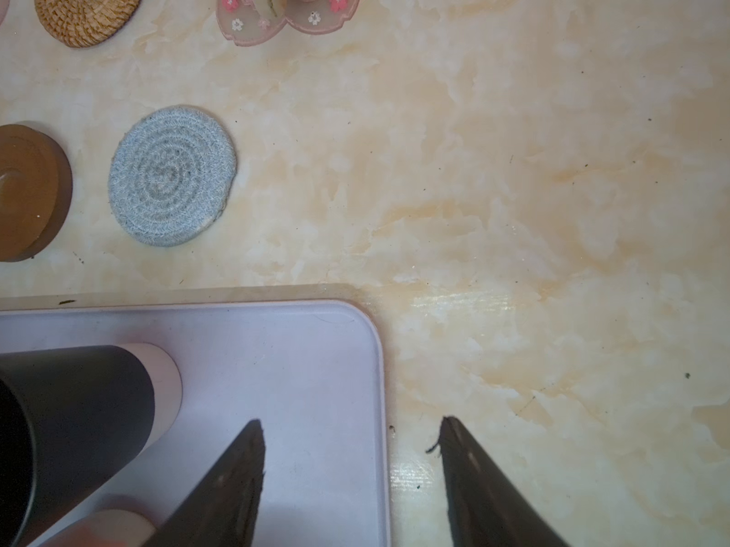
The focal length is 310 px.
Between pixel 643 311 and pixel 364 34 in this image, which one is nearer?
pixel 643 311

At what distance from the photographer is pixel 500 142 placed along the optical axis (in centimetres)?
21.6

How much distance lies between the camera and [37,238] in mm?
235

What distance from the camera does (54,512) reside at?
0.444 feet

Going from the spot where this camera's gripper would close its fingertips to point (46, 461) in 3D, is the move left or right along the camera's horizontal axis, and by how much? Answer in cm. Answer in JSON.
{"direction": "left", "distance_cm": 12.8}

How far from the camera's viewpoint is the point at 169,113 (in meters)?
0.23

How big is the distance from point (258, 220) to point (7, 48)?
0.30 m

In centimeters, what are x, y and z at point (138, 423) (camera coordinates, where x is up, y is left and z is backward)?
(-8.3, 13.5, -17.9)

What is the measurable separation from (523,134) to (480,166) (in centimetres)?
3.5

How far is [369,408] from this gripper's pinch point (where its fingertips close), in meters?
0.12

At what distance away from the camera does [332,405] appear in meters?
0.21

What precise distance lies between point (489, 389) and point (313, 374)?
11.8cm

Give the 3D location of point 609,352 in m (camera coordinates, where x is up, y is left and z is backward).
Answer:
(-0.046, -0.154, -0.203)

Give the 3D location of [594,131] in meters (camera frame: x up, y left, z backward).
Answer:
(0.090, -0.154, -0.211)

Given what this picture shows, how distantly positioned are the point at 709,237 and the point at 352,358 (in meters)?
0.24

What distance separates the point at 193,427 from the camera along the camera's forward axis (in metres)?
0.22

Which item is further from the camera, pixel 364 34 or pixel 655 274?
pixel 364 34

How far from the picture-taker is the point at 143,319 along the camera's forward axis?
23.0 cm

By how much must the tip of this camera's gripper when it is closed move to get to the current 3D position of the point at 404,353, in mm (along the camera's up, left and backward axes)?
(-4, -32, -118)

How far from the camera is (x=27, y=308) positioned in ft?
0.80

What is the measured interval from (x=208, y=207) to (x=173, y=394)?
129 millimetres

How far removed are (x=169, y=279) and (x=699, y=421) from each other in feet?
1.19

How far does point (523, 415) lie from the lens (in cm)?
20.5

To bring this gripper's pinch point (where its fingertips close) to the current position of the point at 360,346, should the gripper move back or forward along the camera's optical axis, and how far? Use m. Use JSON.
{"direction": "forward", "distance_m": 0.117}
